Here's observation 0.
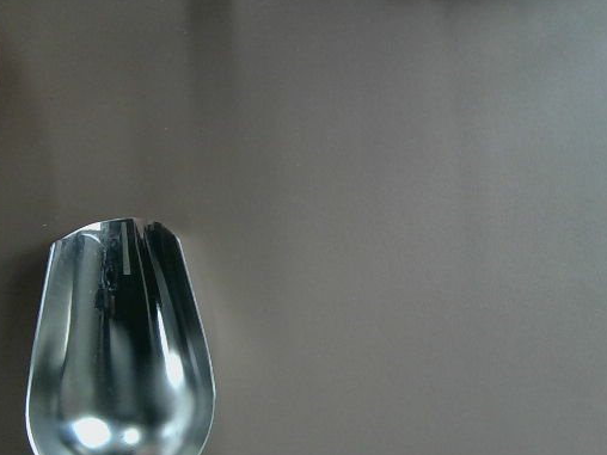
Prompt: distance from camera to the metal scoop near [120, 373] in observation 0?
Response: 30.2 cm.

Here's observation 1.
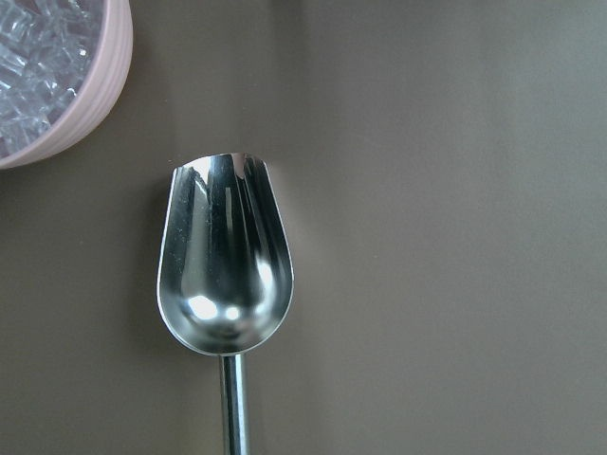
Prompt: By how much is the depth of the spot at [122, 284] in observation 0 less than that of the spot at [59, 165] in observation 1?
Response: 4.8 cm.

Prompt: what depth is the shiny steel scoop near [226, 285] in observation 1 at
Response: 32.6 cm.

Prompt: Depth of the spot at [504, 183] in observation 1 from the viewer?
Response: 32.4 cm.

